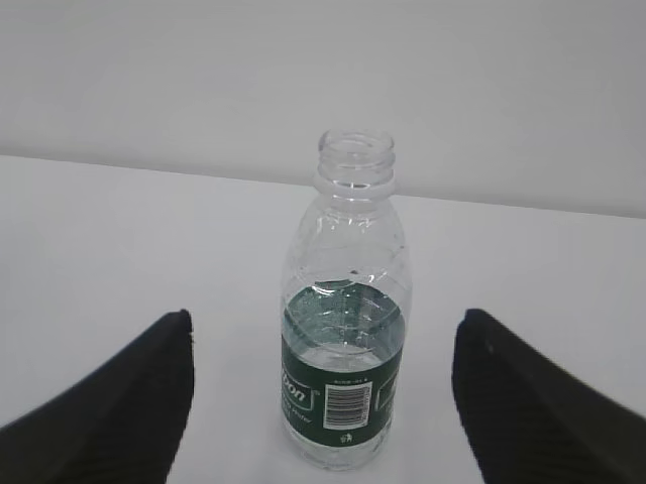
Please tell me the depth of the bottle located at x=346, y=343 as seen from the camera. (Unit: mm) Close to 210 mm.
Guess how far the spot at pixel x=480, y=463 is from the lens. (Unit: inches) Estimated at 4.1 in.
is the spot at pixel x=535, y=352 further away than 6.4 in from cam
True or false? false
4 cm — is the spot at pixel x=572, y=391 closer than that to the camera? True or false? false
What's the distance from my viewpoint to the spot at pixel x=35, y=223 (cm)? Somewhere near 43.0 cm.
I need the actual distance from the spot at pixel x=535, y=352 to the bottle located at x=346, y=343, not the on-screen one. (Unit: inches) 4.8 in or so.
